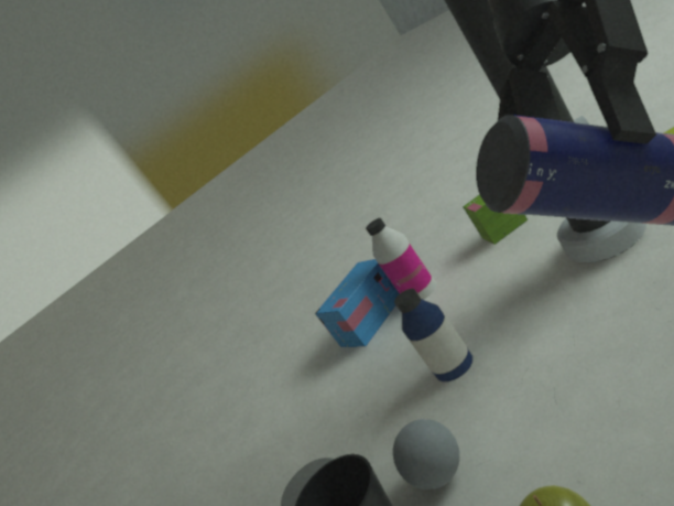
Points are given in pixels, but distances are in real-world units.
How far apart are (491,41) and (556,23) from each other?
26.4 centimetres

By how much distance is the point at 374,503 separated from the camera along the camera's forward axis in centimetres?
51.1

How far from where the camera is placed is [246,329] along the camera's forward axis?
1293 millimetres

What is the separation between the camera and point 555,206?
1.002ft

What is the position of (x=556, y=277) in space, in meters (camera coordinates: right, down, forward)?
(0.286, 0.032, 0.740)

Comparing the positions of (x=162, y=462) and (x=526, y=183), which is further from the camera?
(x=162, y=462)

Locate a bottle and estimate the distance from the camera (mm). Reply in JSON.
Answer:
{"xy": [433, 336], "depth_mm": 670}

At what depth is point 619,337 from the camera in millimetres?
588

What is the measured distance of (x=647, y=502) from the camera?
1.422 ft

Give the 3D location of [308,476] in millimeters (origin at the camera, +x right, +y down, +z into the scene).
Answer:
(-32, 256, 649)

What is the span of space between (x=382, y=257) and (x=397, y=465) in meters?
0.38

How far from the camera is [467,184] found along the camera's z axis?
1199mm

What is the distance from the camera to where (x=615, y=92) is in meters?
0.31

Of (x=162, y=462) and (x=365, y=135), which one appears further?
(x=365, y=135)

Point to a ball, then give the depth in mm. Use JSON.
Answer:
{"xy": [426, 454], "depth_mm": 537}

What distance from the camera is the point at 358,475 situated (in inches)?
22.45

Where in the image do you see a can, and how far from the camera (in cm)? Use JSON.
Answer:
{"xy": [582, 173], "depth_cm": 29.5}

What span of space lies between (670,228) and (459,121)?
40.12 inches

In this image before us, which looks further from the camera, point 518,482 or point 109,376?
point 109,376

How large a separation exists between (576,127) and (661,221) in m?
0.08
